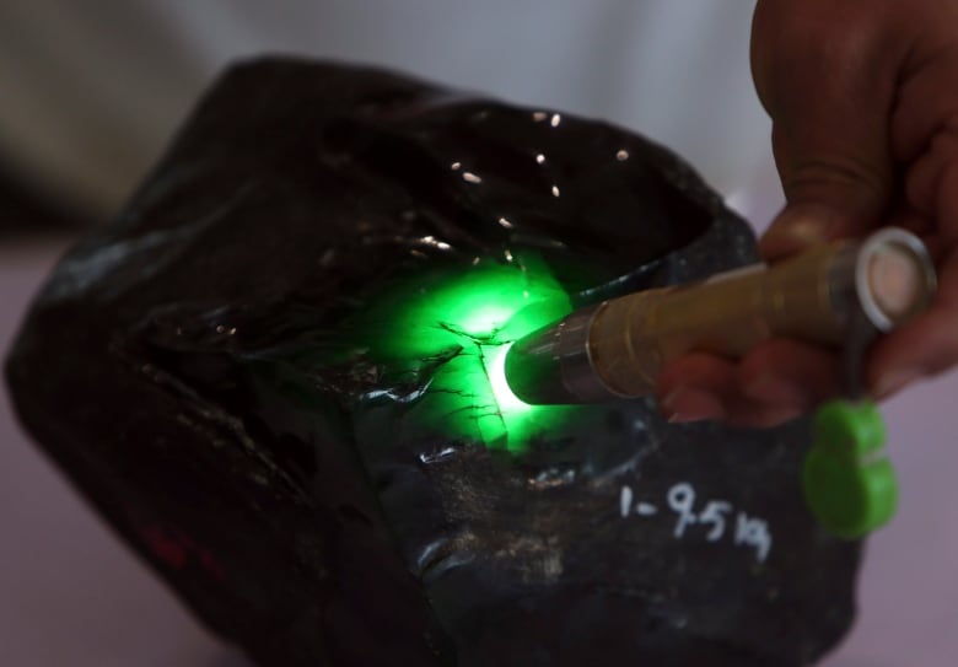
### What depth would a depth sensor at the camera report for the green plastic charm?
Approximately 0.416 metres.

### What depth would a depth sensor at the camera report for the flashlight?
Approximately 0.440 metres.

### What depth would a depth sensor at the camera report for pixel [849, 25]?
Approximately 0.521 metres.

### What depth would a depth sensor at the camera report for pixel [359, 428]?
Approximately 0.505 metres.

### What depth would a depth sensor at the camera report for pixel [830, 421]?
Approximately 0.415 metres.

